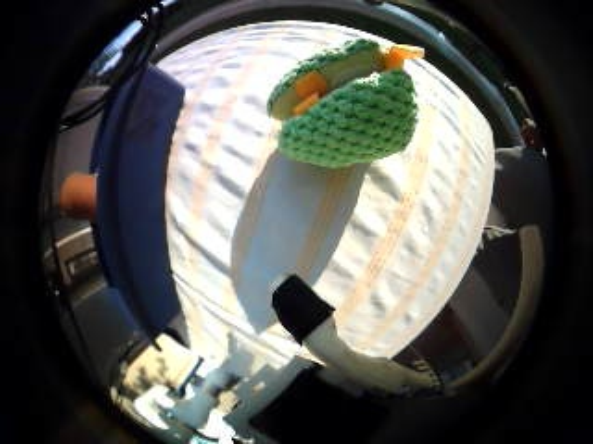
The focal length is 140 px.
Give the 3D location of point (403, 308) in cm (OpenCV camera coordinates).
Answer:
(12.8, 10.8, 12.2)

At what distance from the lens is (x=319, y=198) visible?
0.12 m

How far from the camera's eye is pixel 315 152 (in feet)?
0.25

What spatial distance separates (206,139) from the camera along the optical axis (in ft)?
0.40

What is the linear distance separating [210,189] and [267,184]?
64mm

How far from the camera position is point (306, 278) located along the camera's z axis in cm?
13.1

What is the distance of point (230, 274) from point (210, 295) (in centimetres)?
6.2

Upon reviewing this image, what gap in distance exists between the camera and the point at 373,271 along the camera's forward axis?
12.0 cm

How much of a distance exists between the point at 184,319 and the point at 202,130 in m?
0.34

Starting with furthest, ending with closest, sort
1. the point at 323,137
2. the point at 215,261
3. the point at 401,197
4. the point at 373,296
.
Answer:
the point at 215,261
the point at 373,296
the point at 401,197
the point at 323,137

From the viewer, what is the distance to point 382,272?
0.390ft

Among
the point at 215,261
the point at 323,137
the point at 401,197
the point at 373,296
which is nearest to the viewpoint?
the point at 323,137

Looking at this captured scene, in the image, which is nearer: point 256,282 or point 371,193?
point 371,193

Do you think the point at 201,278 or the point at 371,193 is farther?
the point at 201,278

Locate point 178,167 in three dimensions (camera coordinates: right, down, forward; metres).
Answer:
(-0.141, -0.061, 0.132)

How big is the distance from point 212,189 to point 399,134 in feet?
0.52

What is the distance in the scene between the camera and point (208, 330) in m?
0.18

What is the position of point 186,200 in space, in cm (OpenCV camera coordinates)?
(-12.8, -2.0, 13.7)

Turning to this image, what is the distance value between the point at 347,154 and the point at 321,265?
0.319 ft

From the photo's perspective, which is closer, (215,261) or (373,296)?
(373,296)

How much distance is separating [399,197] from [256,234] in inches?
5.28

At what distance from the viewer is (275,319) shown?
149 millimetres

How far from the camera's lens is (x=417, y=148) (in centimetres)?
9.3
